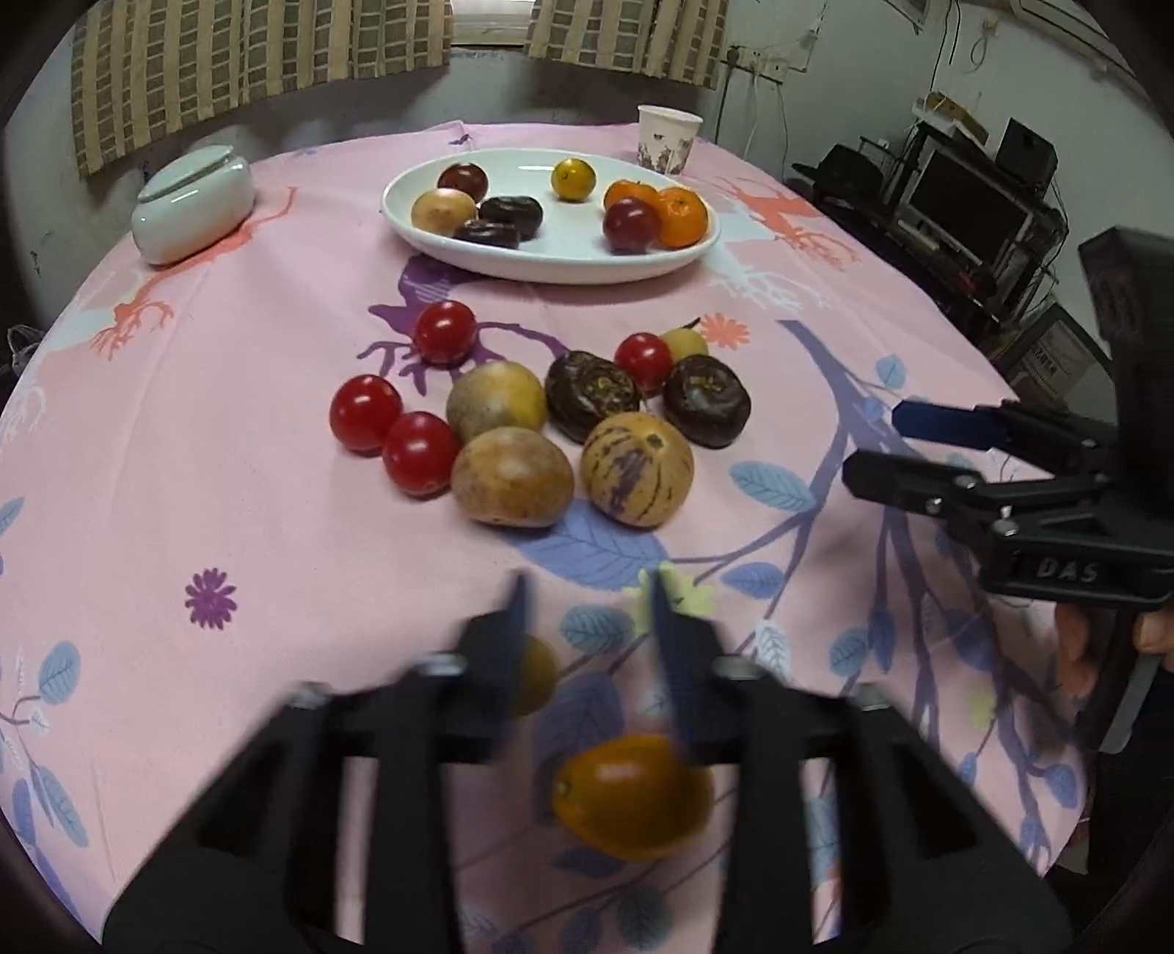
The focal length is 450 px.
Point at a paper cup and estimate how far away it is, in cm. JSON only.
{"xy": [666, 138], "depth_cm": 38.5}
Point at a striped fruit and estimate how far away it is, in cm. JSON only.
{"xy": [637, 470], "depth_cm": 14.8}
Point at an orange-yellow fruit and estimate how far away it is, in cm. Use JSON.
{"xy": [632, 797], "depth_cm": 8.8}
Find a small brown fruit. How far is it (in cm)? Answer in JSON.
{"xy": [538, 676], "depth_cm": 11.7}
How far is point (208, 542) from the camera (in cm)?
13.3
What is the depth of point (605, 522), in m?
0.170
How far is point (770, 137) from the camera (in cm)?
101.0
